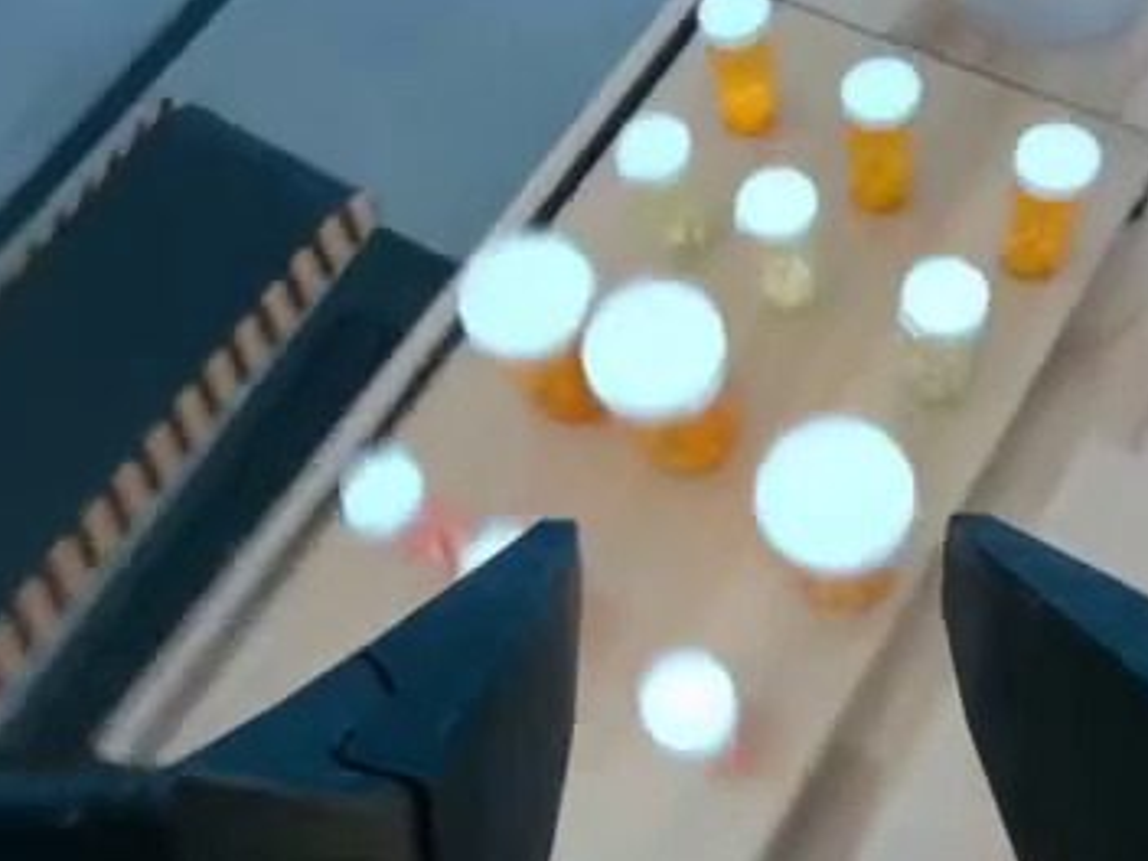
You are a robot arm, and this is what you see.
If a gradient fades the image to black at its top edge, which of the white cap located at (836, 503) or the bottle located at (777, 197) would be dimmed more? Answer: The bottle.
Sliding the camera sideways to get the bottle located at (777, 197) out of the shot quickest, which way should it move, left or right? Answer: Left.
